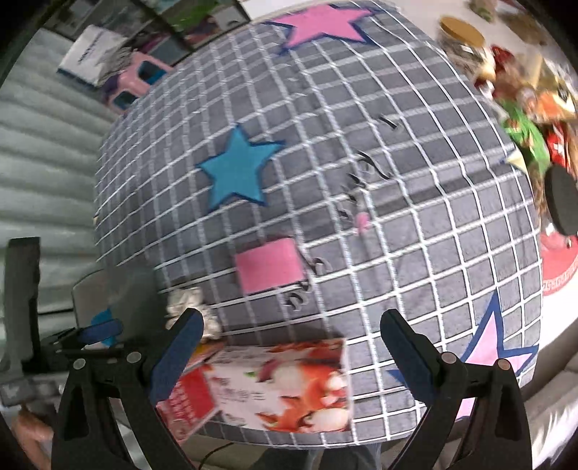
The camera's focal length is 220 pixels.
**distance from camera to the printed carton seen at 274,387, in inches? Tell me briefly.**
Looks like 7.0 in.

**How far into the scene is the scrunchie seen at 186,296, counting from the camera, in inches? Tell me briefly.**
Somewhere near 9.2 in.

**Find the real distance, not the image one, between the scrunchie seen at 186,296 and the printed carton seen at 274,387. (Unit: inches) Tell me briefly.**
Looks like 5.5 in.

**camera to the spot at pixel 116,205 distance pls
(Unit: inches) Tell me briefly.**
13.8 in from the camera.

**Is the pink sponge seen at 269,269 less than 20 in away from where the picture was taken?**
Yes

